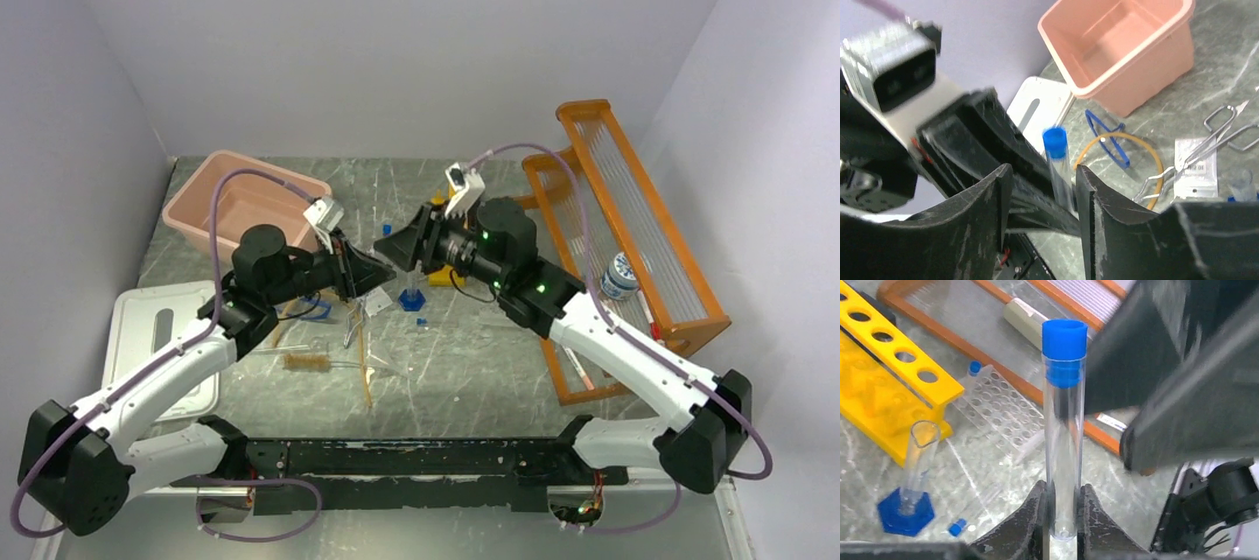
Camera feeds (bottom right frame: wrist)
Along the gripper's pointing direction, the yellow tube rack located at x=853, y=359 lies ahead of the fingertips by 25.3 centimetres.
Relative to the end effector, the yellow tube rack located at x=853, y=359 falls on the left.
